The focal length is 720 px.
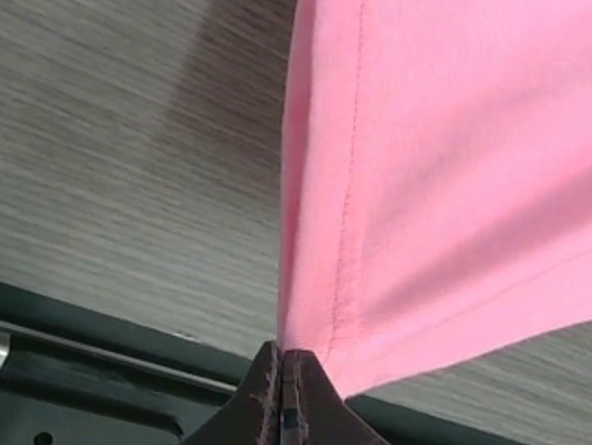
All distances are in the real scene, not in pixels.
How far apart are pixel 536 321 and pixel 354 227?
10.2 cm

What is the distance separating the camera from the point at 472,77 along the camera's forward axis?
26.3cm

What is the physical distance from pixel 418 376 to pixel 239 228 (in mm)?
106

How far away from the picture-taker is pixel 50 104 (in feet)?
0.717

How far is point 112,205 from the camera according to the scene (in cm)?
23.3

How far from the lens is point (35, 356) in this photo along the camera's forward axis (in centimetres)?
24.0

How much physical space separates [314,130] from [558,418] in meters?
0.193

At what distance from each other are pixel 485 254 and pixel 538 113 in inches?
2.25

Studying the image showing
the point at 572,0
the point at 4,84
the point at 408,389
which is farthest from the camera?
the point at 408,389

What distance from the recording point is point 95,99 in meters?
0.222

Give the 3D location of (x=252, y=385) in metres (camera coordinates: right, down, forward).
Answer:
(-0.007, 0.028, 0.120)

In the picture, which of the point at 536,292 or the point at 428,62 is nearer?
the point at 428,62

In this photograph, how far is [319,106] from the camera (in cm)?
25.0

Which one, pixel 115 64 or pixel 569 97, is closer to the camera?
pixel 115 64

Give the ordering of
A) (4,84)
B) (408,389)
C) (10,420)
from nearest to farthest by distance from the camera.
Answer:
1. (4,84)
2. (10,420)
3. (408,389)

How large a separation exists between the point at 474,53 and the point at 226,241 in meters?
0.111

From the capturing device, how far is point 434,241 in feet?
0.908

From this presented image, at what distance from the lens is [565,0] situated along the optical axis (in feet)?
0.866

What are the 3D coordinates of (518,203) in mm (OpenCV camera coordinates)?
(88, -7, 284)

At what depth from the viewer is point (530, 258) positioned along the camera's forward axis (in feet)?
0.945

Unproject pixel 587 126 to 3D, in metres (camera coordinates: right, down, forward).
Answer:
(0.115, -0.037, 0.284)

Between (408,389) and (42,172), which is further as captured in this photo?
(408,389)

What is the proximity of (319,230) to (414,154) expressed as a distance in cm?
4.5
